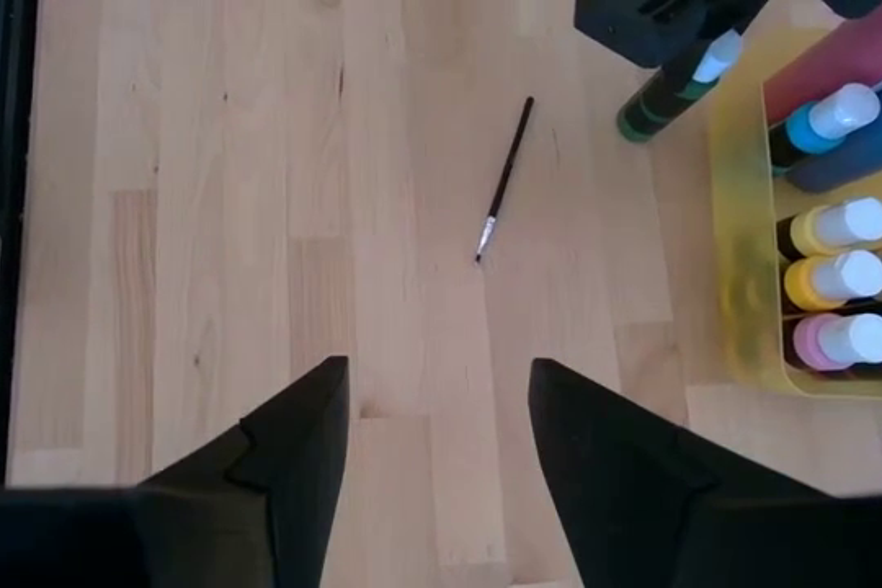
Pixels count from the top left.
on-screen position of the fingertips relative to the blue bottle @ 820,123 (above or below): below
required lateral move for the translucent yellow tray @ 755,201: right
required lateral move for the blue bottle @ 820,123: right
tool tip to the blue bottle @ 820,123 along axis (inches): 9.9
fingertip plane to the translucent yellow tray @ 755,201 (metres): 0.261
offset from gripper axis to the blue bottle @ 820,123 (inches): right by 10.1, up by 1.5
